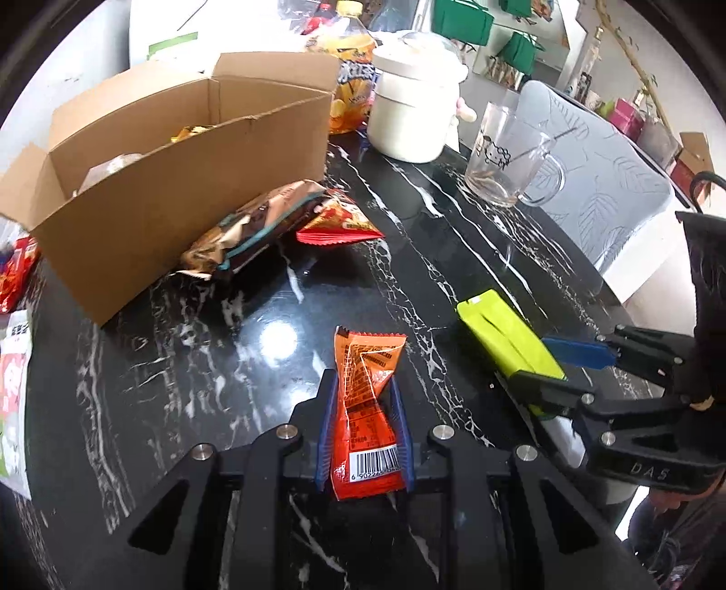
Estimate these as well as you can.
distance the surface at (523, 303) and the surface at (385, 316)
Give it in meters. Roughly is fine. 0.12
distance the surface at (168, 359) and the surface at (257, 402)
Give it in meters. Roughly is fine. 0.06
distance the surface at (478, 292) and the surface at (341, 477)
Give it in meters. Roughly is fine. 0.16
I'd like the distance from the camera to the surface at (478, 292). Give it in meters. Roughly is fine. 0.19
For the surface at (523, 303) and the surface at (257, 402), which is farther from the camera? surface at (523, 303)
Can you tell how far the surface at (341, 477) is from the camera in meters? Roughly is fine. 0.10
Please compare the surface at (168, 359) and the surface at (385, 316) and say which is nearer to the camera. surface at (168, 359)
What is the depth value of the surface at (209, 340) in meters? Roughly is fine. 0.14
